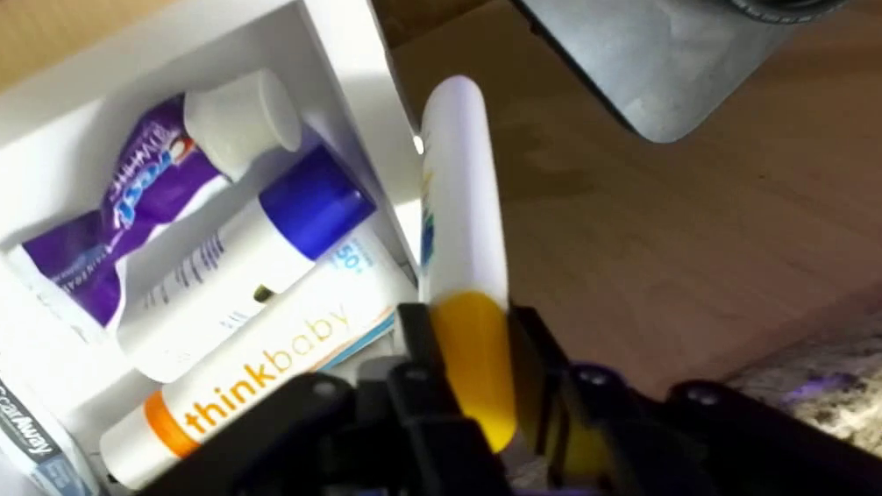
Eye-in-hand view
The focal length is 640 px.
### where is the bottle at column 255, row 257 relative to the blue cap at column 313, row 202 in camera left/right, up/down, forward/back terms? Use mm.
left: 23 mm / down: 21 mm / forward: 3 mm

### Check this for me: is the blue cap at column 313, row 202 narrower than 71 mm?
yep

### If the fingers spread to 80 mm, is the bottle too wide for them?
nope

